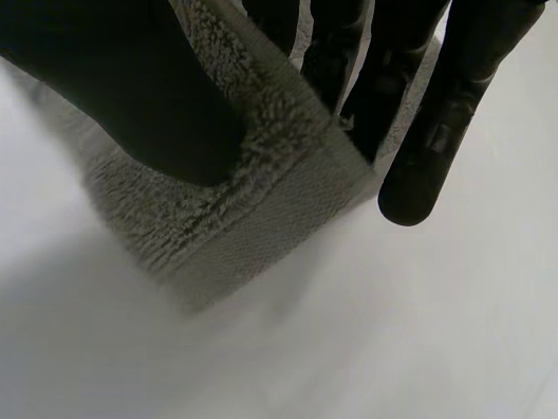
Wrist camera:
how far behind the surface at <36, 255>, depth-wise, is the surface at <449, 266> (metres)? approx. 0.108 m
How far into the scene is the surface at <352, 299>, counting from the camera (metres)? approx. 0.232 m
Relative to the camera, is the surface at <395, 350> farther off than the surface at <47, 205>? yes
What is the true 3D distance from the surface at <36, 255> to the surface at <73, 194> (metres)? approx. 0.030 m
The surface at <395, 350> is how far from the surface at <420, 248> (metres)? approx. 0.071 m
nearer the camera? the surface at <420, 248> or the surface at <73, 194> the surface at <73, 194>
